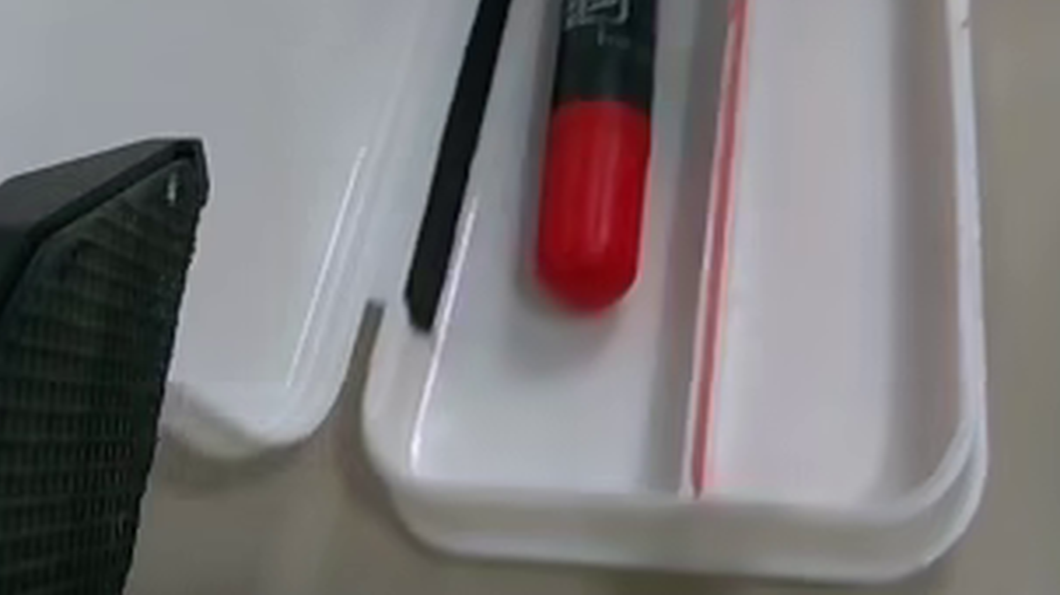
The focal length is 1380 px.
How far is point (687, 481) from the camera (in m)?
0.188
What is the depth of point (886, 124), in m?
0.228
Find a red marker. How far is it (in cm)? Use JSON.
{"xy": [606, 33], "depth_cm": 23.6}
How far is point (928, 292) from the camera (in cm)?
20.4
